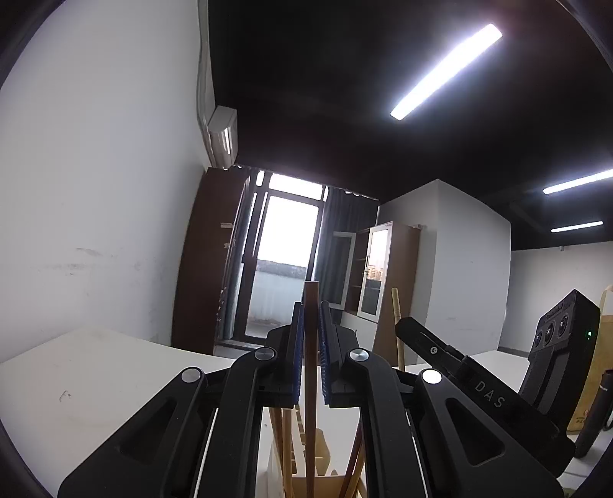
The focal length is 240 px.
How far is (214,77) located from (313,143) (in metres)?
1.549

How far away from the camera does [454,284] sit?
6.975 ft

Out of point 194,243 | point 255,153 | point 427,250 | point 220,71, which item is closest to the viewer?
point 220,71

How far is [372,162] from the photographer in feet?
9.237

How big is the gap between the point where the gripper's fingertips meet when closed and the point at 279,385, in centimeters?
6.0

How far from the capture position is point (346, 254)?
3111 mm

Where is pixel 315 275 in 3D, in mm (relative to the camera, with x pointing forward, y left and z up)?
(3129, -64, -304)

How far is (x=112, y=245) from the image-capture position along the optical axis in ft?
2.499

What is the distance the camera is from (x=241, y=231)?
9.902ft

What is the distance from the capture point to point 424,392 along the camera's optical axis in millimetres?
62

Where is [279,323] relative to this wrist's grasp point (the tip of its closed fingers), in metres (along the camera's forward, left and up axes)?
(3.090, 0.449, -0.976)

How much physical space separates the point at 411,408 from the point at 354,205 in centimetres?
340.8

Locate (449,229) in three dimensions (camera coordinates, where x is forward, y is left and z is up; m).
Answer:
(2.158, -1.462, 0.244)

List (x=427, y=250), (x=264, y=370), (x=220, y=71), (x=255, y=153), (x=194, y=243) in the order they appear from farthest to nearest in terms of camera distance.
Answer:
(x=255, y=153) > (x=427, y=250) > (x=194, y=243) > (x=220, y=71) > (x=264, y=370)

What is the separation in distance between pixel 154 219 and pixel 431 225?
2.444 meters

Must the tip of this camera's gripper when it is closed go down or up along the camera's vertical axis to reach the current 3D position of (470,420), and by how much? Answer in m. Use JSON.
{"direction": "down", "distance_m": 0.018}

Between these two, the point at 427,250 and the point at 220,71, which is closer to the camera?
the point at 220,71

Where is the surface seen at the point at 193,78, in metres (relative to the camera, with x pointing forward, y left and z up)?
(1.012, 0.724, 1.073)

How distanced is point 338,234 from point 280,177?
1.197 metres

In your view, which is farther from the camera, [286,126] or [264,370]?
[286,126]

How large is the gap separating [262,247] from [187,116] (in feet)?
7.158

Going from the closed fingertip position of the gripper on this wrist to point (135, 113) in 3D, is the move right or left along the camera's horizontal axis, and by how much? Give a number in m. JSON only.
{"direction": "left", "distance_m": 0.726}

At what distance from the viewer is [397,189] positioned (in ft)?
9.864

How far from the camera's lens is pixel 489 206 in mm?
2430

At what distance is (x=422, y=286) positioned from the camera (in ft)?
7.172

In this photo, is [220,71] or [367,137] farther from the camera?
[367,137]

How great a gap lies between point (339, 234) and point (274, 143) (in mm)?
1471
